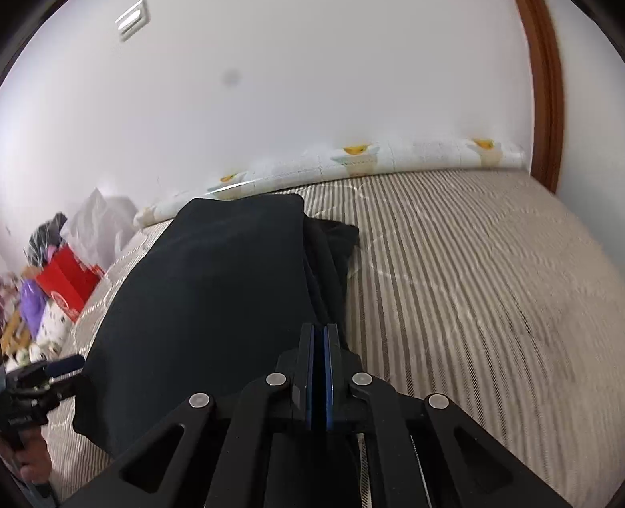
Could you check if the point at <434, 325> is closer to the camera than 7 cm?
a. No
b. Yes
a.

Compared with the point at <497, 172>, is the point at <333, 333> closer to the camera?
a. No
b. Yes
b.

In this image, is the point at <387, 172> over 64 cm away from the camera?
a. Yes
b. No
b.

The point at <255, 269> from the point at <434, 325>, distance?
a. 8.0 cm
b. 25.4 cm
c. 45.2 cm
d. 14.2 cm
d.

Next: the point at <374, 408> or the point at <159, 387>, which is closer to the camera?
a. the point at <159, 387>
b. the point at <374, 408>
b.

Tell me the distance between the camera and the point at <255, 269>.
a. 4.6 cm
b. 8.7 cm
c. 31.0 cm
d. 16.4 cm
d.

